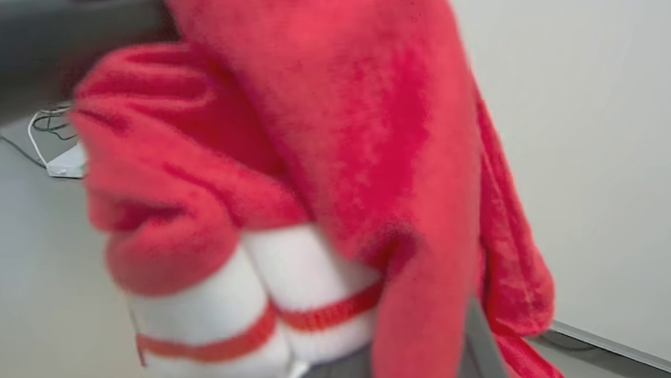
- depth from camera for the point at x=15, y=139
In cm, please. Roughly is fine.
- 136 cm
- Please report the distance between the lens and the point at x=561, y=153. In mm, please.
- 552 mm
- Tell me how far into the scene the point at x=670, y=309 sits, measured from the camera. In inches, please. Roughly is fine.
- 22 in
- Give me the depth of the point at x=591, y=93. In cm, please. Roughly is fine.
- 50 cm
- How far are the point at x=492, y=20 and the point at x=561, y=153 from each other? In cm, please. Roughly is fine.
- 19 cm
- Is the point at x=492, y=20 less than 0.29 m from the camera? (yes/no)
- no
